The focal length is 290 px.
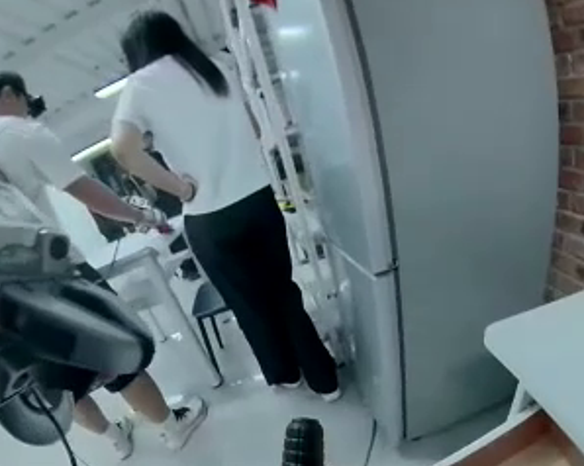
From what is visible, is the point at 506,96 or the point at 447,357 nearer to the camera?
the point at 506,96

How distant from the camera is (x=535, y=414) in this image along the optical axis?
0.895ft

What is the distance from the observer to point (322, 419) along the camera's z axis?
39.04 inches

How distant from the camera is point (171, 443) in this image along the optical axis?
99.6cm

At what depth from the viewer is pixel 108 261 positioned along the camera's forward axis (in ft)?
3.749

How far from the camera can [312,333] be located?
3.694ft

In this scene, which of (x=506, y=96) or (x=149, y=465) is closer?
(x=506, y=96)

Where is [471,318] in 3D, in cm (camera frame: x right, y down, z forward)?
(47.6, 20.1, 68.5)

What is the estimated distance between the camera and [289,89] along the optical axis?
2.901ft

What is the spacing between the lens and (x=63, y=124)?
12.791ft

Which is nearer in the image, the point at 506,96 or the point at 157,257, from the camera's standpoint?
the point at 506,96

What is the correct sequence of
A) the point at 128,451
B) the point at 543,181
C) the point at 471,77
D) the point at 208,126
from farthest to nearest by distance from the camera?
the point at 128,451 > the point at 208,126 > the point at 543,181 > the point at 471,77

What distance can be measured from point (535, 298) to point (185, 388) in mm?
1608

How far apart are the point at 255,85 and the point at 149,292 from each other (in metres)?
0.901

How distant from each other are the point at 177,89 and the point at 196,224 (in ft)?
1.322

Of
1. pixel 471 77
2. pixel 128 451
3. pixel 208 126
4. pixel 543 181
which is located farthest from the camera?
pixel 128 451

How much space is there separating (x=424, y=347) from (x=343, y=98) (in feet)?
1.968

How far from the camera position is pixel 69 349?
5.99 inches

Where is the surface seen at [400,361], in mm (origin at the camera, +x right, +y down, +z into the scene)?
(285, 320, 685)

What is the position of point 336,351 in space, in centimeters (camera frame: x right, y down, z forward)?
(20.2, 53.2, 126.1)

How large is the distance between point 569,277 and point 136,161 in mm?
1269

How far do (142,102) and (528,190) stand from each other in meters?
1.017

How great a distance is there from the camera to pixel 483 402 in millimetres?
800
